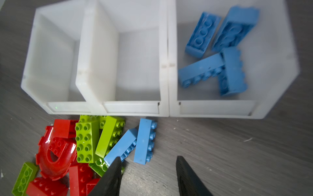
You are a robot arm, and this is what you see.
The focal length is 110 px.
Please give the three-axis offset from the jaws to the end container at (217,108). Answer in millimetres.
Answer: right by 91 mm / up by 11 mm / forward by 62 mm
